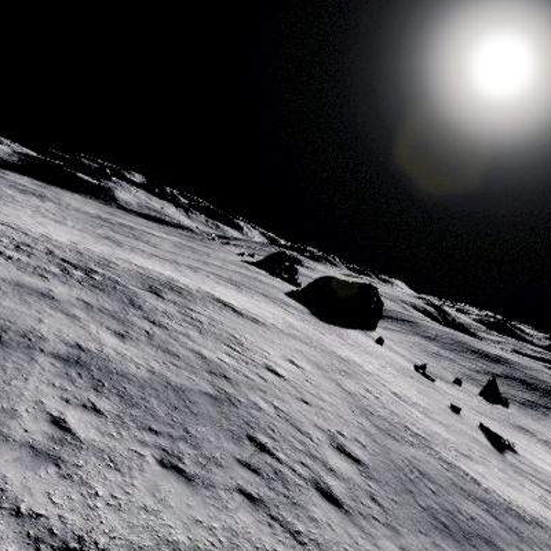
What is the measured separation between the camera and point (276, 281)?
73266 mm

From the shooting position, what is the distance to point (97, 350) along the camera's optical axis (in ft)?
42.0

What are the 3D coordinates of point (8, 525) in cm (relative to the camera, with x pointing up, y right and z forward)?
(-341, -360, 578)

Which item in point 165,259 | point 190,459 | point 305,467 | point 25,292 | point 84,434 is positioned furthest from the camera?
point 165,259

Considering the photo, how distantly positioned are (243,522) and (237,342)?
12.5 metres

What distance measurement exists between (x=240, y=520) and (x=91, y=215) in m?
79.9

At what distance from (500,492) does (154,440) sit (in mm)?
14894

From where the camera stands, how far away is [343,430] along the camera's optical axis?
1517 centimetres

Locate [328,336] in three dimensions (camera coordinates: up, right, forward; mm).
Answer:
(-5524, 4676, 37587)

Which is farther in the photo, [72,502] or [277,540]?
[277,540]

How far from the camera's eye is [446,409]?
106 ft

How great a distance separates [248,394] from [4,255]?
12.4m

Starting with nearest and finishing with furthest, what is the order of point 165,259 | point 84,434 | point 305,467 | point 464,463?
point 84,434 < point 305,467 < point 464,463 < point 165,259

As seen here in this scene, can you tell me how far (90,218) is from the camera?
7375cm

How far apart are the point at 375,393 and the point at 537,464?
1605cm

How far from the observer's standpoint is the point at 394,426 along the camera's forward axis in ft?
60.6

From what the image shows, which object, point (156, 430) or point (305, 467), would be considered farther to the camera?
point (305, 467)

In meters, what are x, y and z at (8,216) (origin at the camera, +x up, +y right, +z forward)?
(3.81, -18.96, 33.97)

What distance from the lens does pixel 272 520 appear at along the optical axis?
8.57 meters

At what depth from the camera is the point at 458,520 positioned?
1248 cm

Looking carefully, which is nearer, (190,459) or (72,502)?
(72,502)

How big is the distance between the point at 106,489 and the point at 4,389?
330cm

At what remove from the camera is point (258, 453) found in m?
10.8
